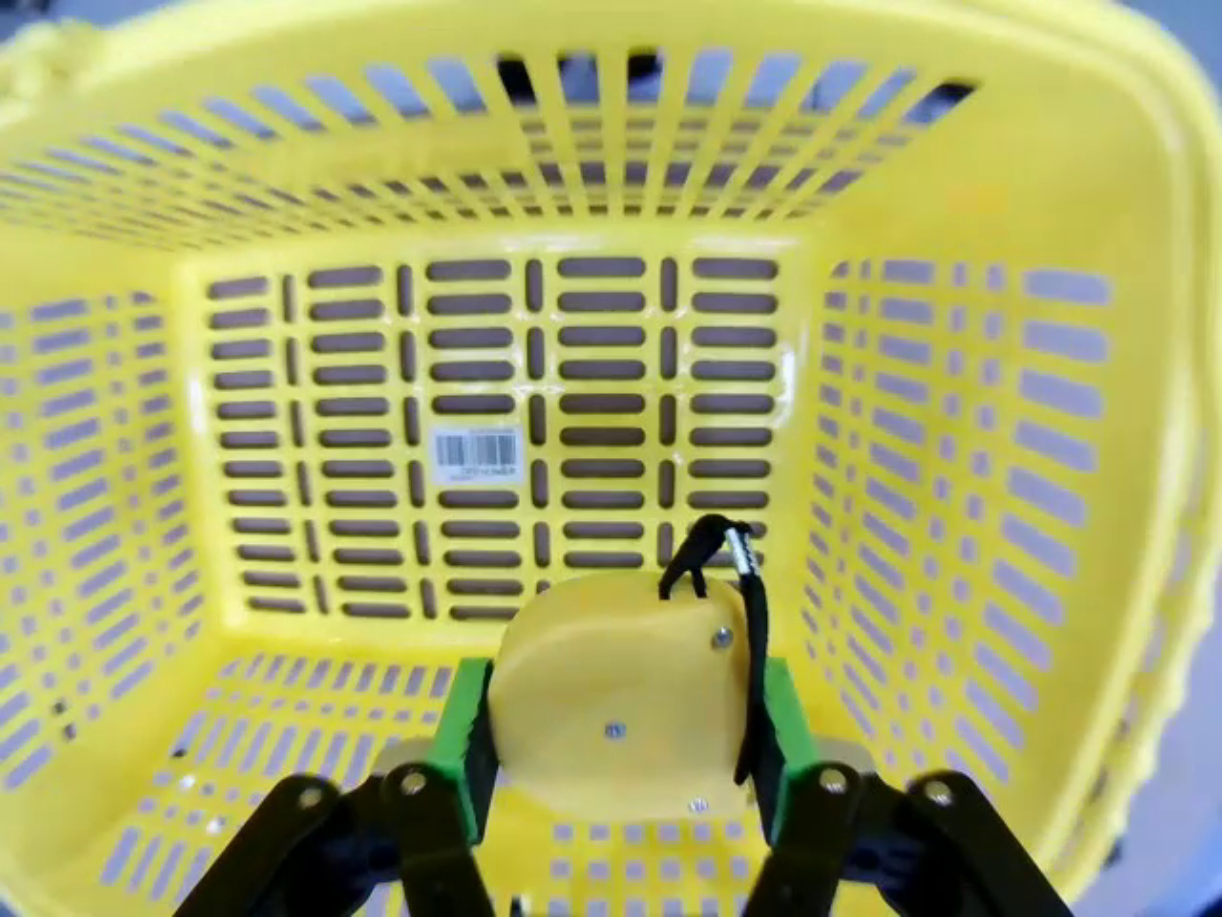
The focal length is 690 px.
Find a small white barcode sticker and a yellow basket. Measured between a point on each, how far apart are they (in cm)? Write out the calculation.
Small white barcode sticker: pixel (468, 457), depth ≈ 28.7 cm
Yellow basket: pixel (850, 276), depth ≈ 22.8 cm
Offset across the image ≈ 15.8 cm
Depth offset = 28.7 - 22.8 = 5.9 cm
Straight-line distance = √(offset across the image² + depth offset²) = √(15.8² + 5.9²) = 16.9 cm
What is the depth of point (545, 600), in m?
0.132
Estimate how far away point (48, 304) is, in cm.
19.0
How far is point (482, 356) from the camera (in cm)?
27.5
